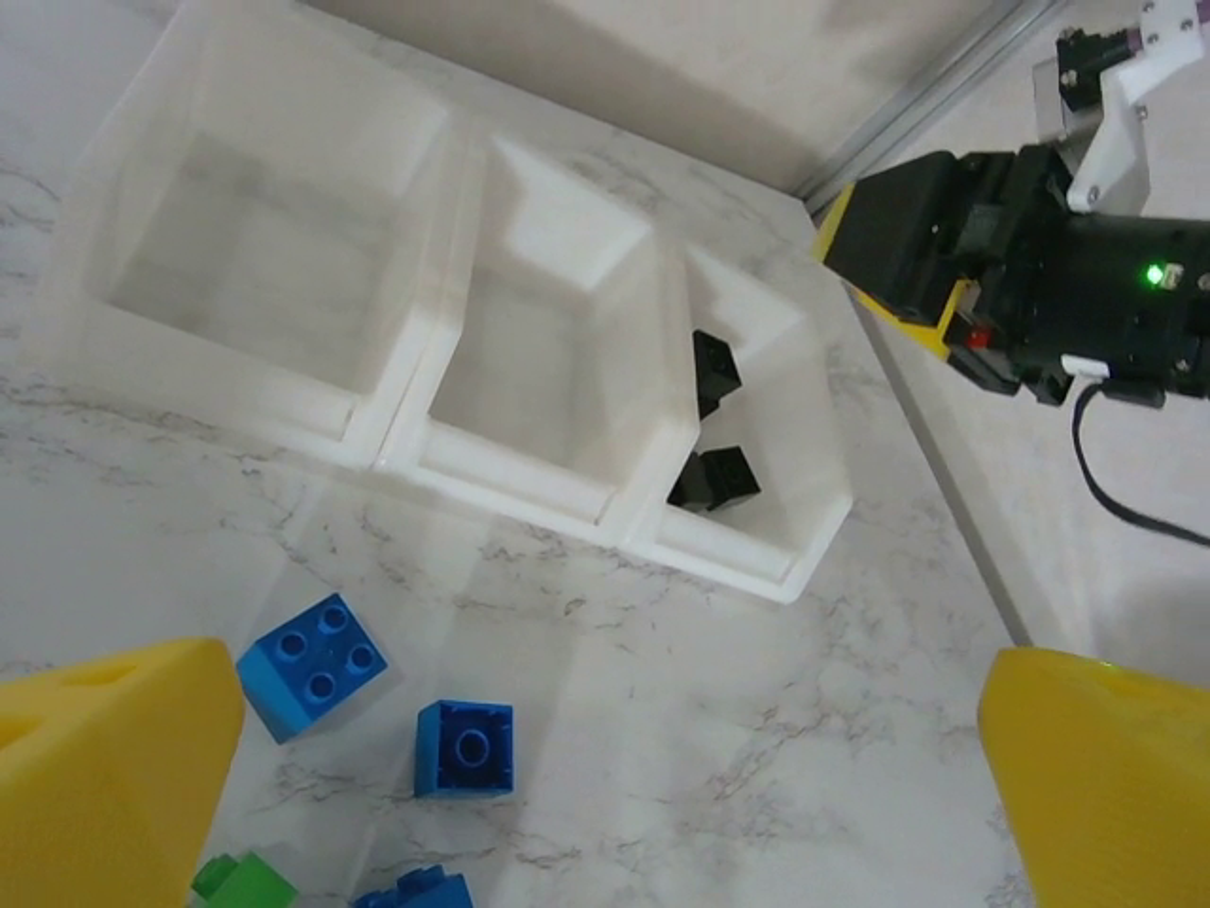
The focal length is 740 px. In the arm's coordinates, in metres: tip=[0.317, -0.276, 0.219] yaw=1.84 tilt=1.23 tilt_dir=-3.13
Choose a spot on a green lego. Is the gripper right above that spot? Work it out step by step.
Green lego: at (246, 880)
Where the gripper would land: (253, 843)
Error right in the picture ≈ 0.000 m
Error up in the picture ≈ -0.009 m
Picture right, in the arm's axes = (cos(yaw), sin(yaw)) = (cos(1.84), sin(1.84)) = (-0.266, 0.964)
Picture up, in the arm's axes = (-sin(yaw), cos(yaw)) = (-0.964, -0.266)
Move = error right × picture right + error up × picture up = 0.000 × (-0.266, 0.964) + (-0.009) × (-0.964, -0.266) = (0.009, 0.002) m
New position = tip + move = (0.317, -0.276) + (0.009, 0.002) = (0.326, -0.274) m
Distance to move = √(0.009² + 0.002²) = 0.009 m
Lined up (within 0.02 m)? 0.009 < 0.02, so yes
